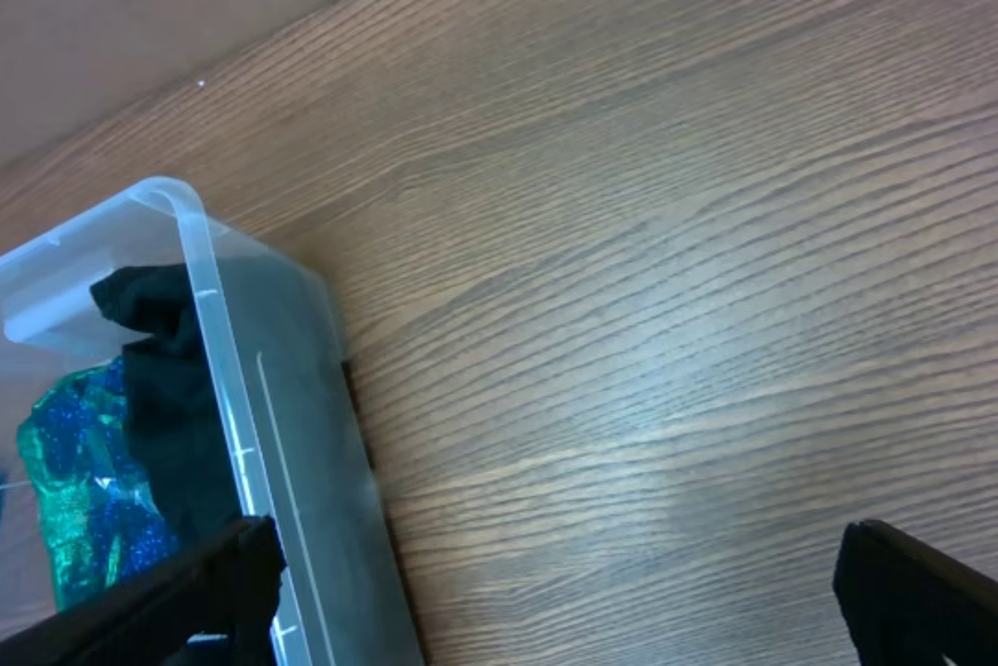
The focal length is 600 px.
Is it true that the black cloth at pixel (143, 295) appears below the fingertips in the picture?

no

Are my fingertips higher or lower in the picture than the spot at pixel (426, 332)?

lower

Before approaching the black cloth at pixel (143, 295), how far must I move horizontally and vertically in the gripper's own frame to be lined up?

23.6 centimetres left, 5.0 centimetres down

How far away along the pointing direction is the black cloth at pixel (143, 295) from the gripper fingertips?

approximately 24.0 centimetres

